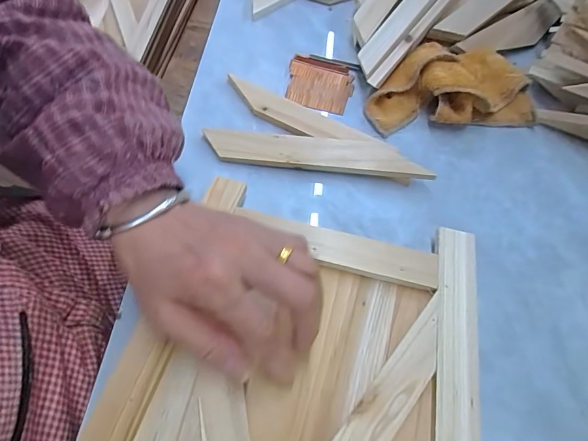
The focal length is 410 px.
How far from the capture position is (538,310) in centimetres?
30.9

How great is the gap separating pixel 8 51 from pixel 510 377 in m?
0.360

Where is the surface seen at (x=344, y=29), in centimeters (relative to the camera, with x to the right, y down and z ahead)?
(5.5, -20.9, 45.4)

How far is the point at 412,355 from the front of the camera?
270 millimetres

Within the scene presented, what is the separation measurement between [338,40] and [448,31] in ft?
0.371

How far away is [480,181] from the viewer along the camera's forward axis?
1.195 feet

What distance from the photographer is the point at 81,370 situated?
281mm

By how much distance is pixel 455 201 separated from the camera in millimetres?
355

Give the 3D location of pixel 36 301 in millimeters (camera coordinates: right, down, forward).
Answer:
(-168, 52, 270)

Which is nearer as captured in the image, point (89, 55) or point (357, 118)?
point (89, 55)

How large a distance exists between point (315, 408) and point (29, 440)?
0.167m

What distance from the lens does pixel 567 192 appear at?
367 millimetres

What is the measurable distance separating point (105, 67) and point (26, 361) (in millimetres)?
177

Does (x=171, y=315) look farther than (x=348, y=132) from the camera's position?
No

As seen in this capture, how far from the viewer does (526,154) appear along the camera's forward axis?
385mm

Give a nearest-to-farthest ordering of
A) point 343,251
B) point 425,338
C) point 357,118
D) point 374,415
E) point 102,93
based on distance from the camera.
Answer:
point 102,93 → point 374,415 → point 425,338 → point 343,251 → point 357,118

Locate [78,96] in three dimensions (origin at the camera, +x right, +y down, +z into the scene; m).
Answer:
(-0.113, -0.065, 0.218)

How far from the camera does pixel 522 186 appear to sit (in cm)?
36.5

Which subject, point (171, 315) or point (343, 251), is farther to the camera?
point (343, 251)

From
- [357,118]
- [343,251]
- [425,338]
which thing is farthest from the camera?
[357,118]

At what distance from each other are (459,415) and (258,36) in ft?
1.333

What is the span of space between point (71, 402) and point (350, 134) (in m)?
0.294

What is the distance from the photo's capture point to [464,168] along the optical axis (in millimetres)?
372
